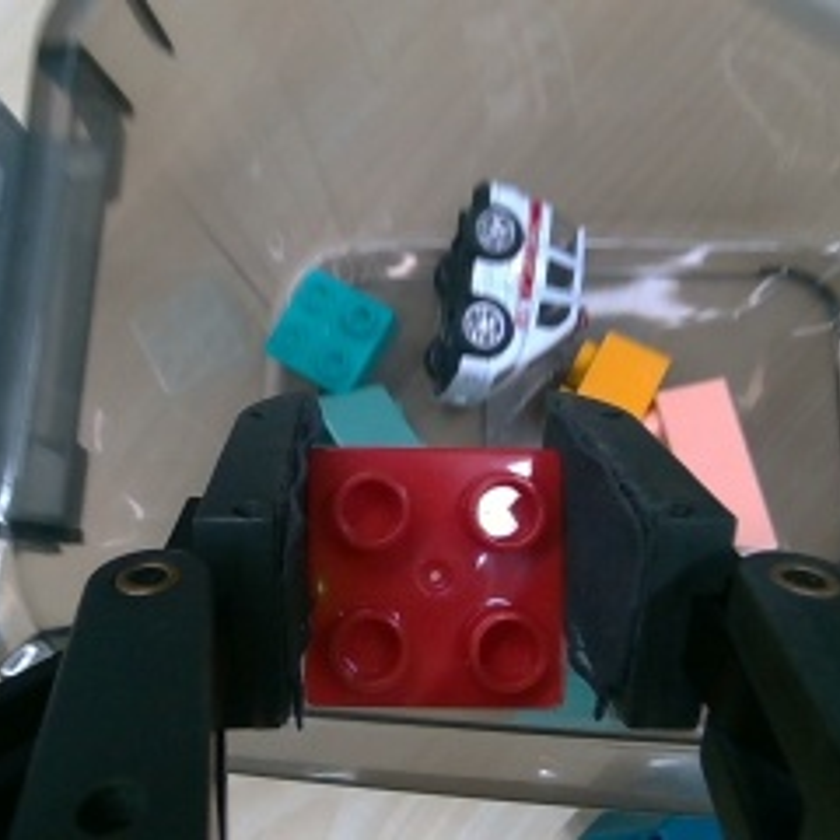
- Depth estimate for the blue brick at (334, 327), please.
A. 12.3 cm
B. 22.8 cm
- B
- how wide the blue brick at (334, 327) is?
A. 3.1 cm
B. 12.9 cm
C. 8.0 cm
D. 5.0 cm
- A
